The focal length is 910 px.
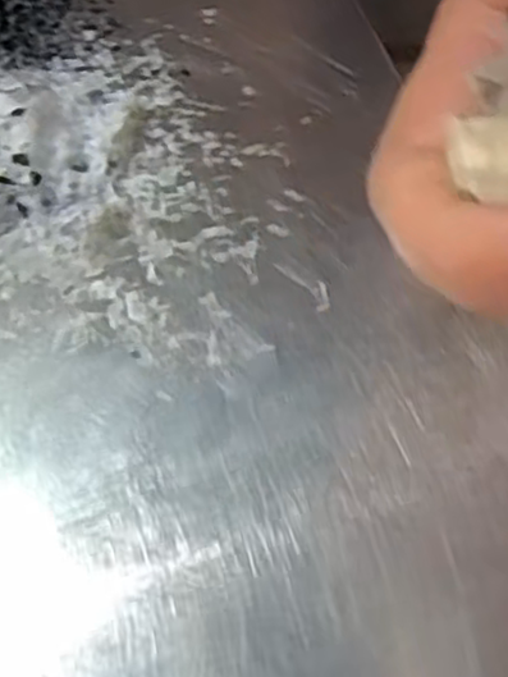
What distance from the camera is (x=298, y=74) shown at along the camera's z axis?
0.849 ft

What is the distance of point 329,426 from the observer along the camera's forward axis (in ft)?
0.726

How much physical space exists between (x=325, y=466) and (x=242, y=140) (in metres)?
0.092

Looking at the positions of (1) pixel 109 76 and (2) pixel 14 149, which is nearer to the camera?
(2) pixel 14 149

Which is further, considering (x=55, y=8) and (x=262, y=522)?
(x=55, y=8)

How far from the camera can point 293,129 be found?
0.251 metres

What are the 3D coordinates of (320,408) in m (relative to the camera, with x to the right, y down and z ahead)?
(0.016, 0.016, 0.222)

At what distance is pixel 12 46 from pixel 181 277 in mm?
92

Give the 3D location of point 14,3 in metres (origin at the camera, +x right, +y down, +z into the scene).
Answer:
(-0.073, -0.102, 0.269)

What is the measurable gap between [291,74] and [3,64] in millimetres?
83

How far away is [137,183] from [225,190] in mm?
24

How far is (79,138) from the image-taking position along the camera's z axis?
9.52 inches

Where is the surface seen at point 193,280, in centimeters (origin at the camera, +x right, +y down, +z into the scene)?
(-1.5, -1.5, 23.0)

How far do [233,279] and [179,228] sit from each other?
0.021 meters

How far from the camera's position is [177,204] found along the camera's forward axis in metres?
0.240

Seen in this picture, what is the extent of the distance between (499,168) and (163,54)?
0.183 meters

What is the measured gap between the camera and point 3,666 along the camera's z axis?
0.641 feet

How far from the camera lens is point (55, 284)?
0.759ft

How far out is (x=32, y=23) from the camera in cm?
26.7

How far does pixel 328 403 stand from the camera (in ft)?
0.732
